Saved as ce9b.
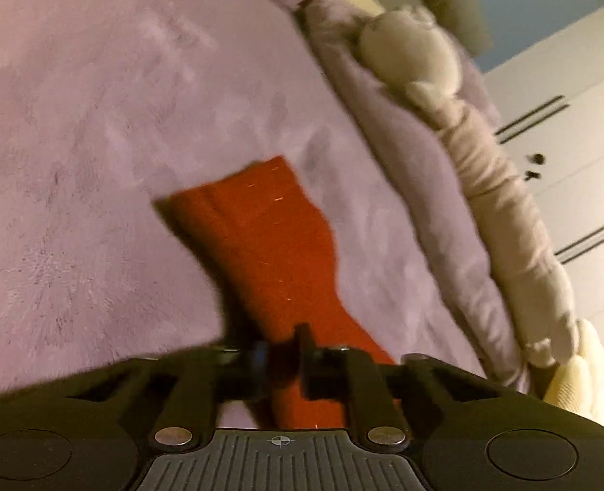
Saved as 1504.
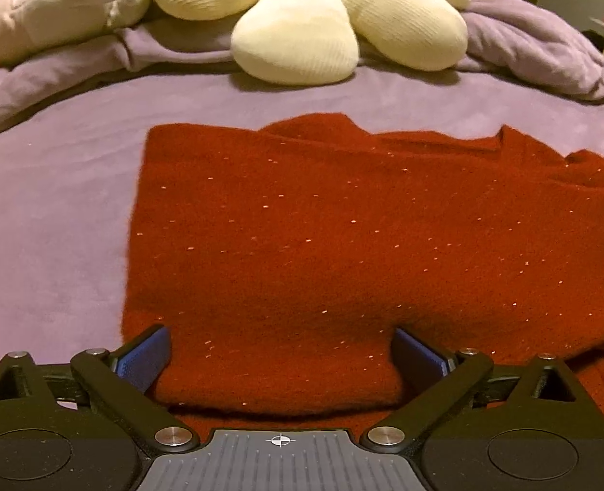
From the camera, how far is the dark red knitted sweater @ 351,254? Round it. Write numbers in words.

Sixteen centimetres

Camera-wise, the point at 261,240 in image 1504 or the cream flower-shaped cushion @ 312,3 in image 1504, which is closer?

The point at 261,240 in image 1504

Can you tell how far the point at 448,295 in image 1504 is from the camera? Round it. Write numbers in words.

Fifteen centimetres

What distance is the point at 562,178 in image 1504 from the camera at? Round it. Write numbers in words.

Twenty-four centimetres

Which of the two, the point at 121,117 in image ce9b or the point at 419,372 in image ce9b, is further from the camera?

The point at 121,117 in image ce9b

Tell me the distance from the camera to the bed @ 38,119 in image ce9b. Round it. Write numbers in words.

Eleven centimetres

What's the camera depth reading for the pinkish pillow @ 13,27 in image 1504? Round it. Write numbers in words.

Thirty-one centimetres

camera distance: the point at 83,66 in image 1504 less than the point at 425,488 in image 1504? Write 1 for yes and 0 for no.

0

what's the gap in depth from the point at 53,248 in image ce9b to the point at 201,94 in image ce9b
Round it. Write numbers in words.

Eleven centimetres

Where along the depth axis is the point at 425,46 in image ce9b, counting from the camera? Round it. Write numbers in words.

Forty-three centimetres

